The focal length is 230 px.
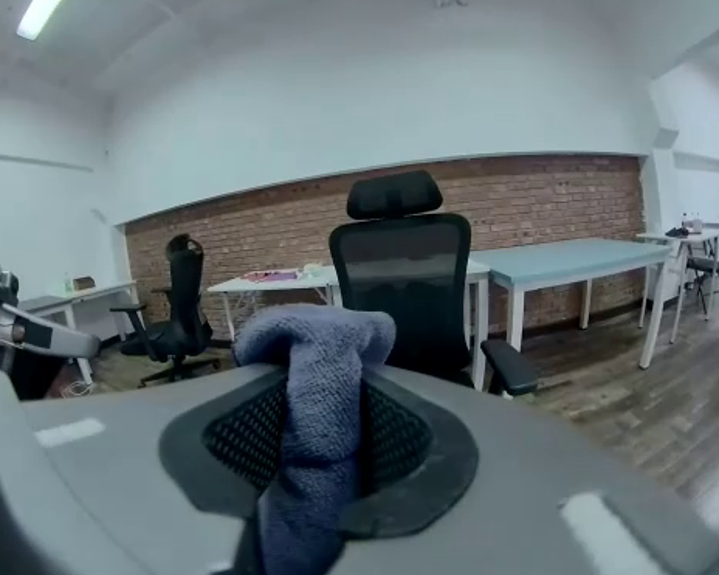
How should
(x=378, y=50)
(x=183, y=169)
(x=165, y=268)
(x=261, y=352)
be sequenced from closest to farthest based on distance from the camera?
(x=261, y=352)
(x=378, y=50)
(x=183, y=169)
(x=165, y=268)

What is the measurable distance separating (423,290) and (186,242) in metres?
1.430

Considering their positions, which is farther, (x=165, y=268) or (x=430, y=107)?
(x=165, y=268)

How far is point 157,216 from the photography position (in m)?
1.814

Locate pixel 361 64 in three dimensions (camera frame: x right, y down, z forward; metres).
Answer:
(0.073, -1.570, 1.234)

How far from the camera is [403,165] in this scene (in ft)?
4.783

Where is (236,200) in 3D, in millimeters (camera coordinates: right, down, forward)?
(-1030, -715, 1704)

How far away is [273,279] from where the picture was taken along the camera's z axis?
1387 mm

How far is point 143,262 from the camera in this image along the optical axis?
1966 millimetres

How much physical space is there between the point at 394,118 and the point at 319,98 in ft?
1.836

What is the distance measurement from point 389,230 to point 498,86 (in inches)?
60.28

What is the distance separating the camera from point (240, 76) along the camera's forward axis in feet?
4.207

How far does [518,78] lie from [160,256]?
358.5 cm

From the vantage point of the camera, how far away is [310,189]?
163.0cm

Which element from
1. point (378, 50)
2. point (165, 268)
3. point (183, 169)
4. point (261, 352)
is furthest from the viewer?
point (165, 268)

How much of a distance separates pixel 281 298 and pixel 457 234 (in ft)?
4.877

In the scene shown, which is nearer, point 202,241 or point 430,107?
point 430,107

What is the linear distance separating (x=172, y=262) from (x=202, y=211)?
0.961 metres

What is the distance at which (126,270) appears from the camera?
1942 mm

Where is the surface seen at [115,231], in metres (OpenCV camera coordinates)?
(-2.786, -0.542, 1.793)

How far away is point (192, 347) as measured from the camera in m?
1.271

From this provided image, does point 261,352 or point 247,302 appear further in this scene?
point 247,302

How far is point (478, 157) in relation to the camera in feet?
4.606
